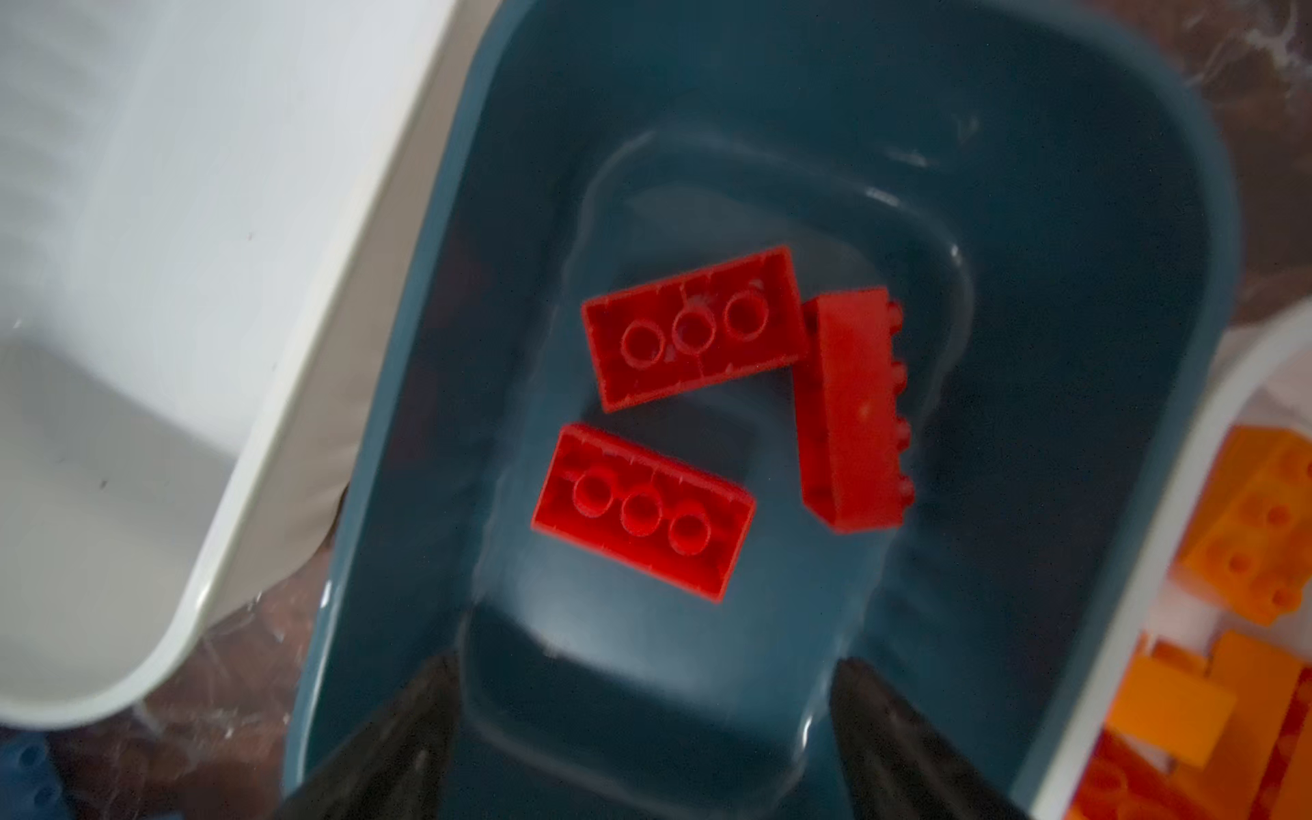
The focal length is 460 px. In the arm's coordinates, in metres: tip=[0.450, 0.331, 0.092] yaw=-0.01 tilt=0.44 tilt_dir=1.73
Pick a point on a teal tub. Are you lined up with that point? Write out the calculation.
Teal tub: pixel (1064, 212)
Where the gripper would land: (646, 578)
Gap right in the image ≈ 0.102 m
Gap up in the image ≈ 0.095 m
Image right, in the arm's axes = (cos(yaw), sin(yaw)) = (cos(-0.01), sin(-0.01)) = (1.000, -0.010)
Image up, in the arm's axes = (-sin(yaw), cos(yaw)) = (0.010, 1.000)
Move = gap right × image right + gap up × image up = 0.102 × (1.000, -0.010) + 0.095 × (0.010, 1.000) = (0.103, 0.094) m
Target = tip + move = (0.450, 0.331) + (0.103, 0.094) = (0.553, 0.425) m
Length of the move = √(0.103² + 0.094²) = 0.139 m
Lined up (within 0.02 m)? 0.139 ≥ 0.02, so no
